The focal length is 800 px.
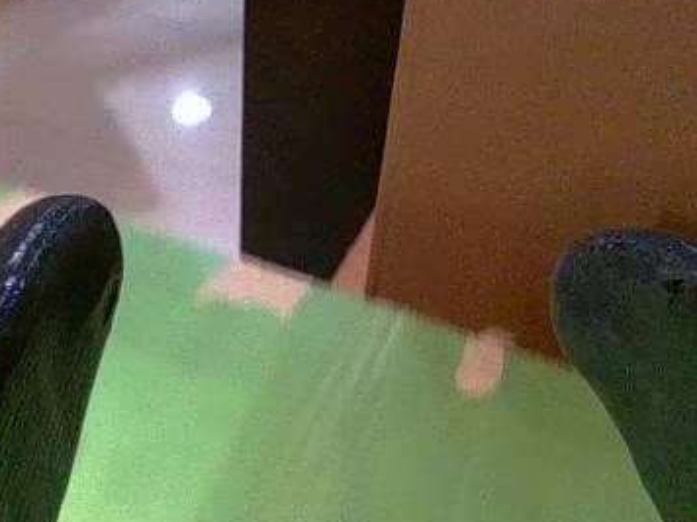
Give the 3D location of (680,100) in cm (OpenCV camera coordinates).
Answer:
(14.6, -7.1, 35.7)

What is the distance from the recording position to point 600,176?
1.282ft

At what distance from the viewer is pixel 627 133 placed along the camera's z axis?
374mm

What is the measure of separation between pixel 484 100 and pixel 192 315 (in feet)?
0.570

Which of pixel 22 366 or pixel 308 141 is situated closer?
pixel 22 366

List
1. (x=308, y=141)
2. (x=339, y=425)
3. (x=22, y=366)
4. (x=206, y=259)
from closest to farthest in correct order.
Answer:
(x=22, y=366) < (x=339, y=425) < (x=206, y=259) < (x=308, y=141)

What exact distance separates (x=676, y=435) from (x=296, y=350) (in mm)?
283

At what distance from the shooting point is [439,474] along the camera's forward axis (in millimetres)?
317

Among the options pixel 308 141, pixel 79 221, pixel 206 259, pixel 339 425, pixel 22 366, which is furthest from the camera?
pixel 308 141

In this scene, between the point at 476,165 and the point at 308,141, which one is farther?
the point at 308,141

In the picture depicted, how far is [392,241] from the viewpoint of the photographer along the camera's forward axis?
455 mm

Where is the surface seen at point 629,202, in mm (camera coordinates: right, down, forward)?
(135, -29, 393)

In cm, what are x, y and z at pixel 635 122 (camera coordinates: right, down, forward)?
(13.0, -6.4, 36.9)

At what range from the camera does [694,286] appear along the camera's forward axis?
0.082 meters

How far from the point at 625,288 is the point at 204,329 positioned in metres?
0.291

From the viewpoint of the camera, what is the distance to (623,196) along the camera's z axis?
39.2cm

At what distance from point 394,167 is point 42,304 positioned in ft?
1.175

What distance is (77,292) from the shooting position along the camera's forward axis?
0.086m

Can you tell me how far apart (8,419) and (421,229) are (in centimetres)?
38.5

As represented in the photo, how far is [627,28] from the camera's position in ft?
1.133

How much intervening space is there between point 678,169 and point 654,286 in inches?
12.44

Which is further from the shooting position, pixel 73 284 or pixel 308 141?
pixel 308 141

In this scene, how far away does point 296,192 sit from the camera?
3.115 ft
